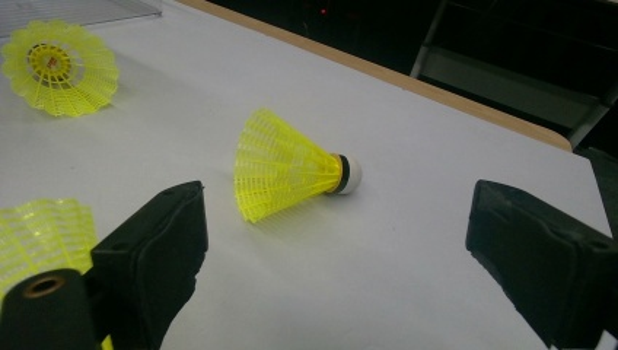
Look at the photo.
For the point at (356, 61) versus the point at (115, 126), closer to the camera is the point at (115, 126).
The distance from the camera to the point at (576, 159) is 32 cm.
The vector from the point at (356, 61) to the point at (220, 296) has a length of 40 cm.
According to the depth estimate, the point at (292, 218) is 20 cm from the camera.
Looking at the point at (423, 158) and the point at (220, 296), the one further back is the point at (423, 158).
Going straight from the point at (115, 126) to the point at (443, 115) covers 31 cm.
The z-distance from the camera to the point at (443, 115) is 34 cm.
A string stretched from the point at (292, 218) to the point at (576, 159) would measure 31 cm.
